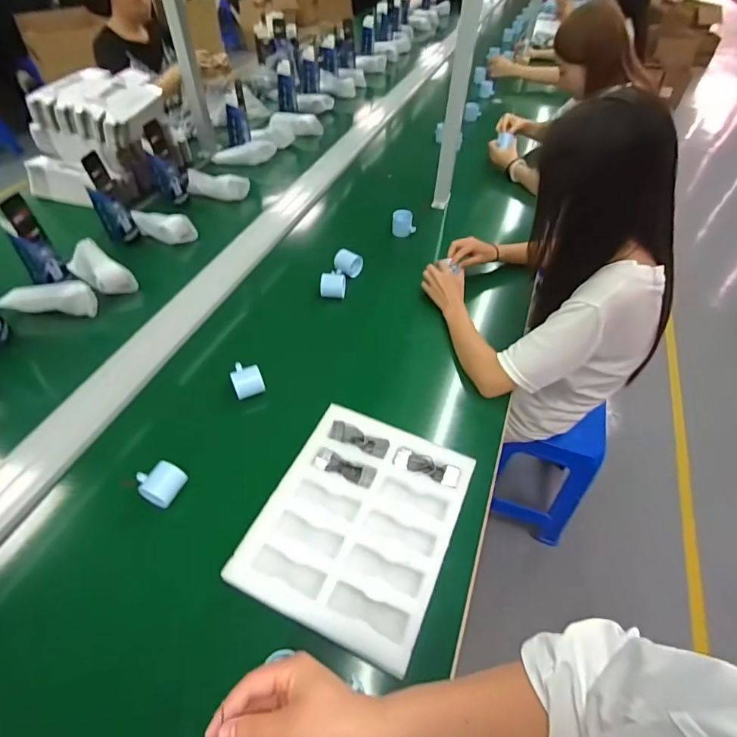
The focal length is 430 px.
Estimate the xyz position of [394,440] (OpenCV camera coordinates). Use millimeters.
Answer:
(47, 129, 770)

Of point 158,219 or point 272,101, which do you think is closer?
point 158,219

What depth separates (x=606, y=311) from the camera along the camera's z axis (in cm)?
74.8

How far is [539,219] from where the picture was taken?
32.14 inches

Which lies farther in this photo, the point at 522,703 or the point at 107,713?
the point at 107,713

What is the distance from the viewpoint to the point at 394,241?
126.3cm

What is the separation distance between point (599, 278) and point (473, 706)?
0.697 metres

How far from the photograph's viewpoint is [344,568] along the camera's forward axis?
62.1cm

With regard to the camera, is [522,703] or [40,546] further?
[40,546]

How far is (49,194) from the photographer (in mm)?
1333

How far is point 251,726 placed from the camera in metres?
0.305

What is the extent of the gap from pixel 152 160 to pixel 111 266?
412 millimetres

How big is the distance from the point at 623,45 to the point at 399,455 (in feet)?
4.661

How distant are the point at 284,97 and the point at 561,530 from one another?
1.958 metres

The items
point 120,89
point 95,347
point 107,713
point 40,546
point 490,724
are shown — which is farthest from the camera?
point 120,89

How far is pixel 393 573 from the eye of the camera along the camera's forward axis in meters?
0.624

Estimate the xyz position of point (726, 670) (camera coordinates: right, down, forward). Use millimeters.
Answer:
(180, 151, 217)

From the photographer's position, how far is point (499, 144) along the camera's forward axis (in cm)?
153.0

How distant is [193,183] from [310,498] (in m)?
1.189

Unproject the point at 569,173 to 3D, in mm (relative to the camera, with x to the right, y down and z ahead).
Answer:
(341, -331, 733)

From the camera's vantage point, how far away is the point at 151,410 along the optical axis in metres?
0.876

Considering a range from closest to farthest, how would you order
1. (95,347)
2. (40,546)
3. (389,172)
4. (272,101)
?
1. (40,546)
2. (95,347)
3. (389,172)
4. (272,101)

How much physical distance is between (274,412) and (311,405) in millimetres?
96
